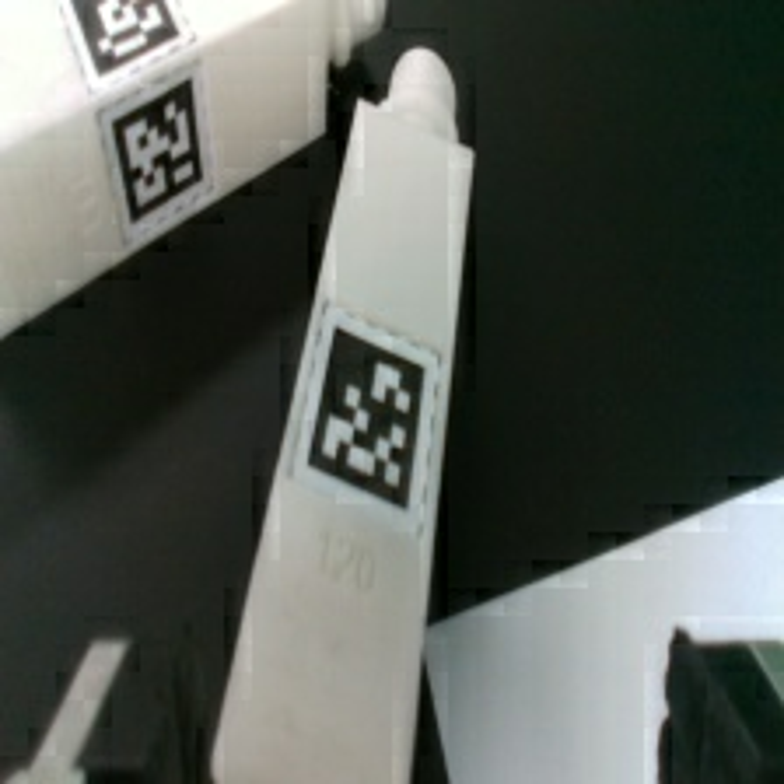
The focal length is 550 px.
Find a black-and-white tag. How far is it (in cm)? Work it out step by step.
Position in the image: (365, 435)
Opposite edges: (306, 399), (433, 422)
Size in pixels = √((433 − 306)² + (422 − 399)²) = 129 px
True size ≈ 2.6 cm
Distance = focal length × true size ÷ size in pixels = 550 × 2.6 ÷ 129 = 11.1 cm
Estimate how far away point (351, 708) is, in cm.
9.0
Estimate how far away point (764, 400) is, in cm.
16.9
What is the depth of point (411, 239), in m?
0.125
